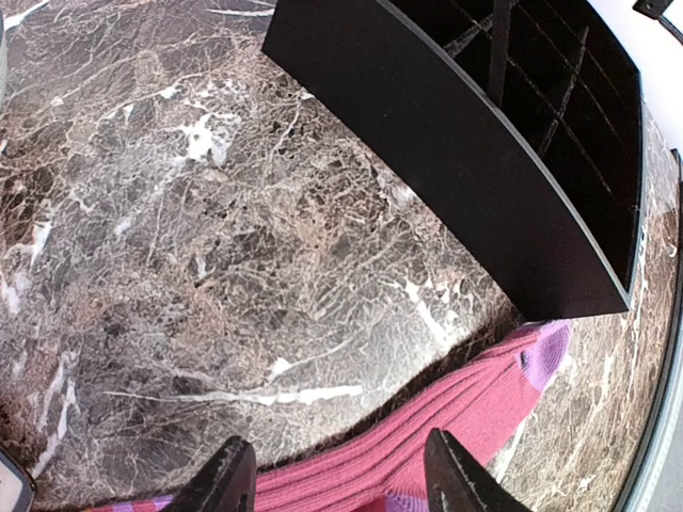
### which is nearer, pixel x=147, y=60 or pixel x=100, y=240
pixel x=100, y=240

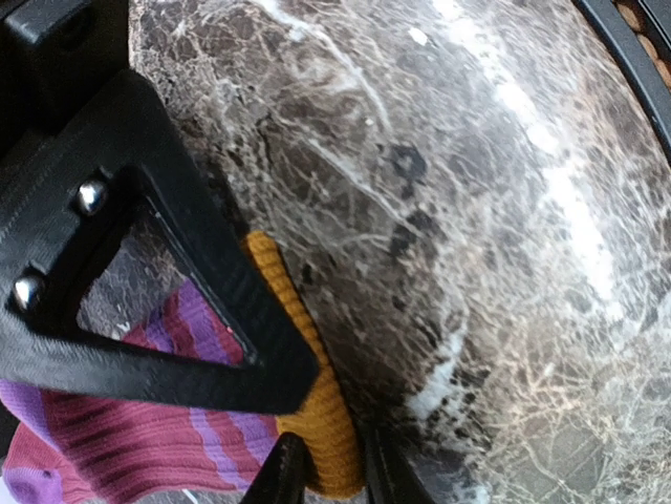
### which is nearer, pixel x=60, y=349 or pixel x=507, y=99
pixel x=60, y=349

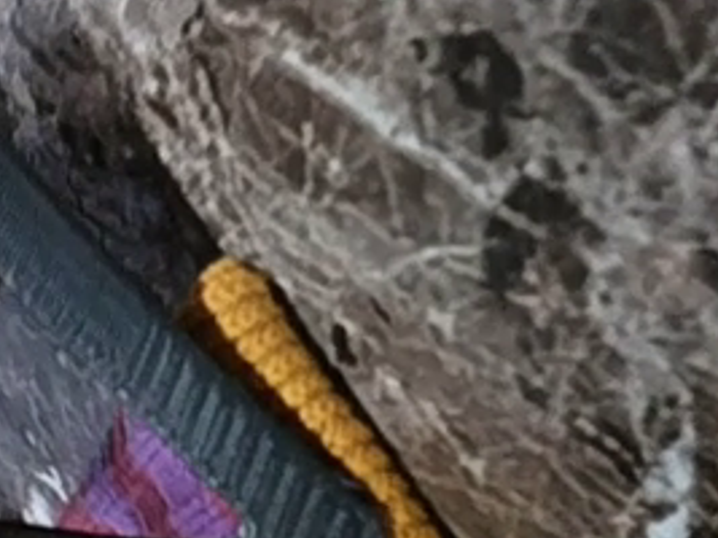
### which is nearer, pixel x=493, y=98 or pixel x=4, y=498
pixel x=493, y=98

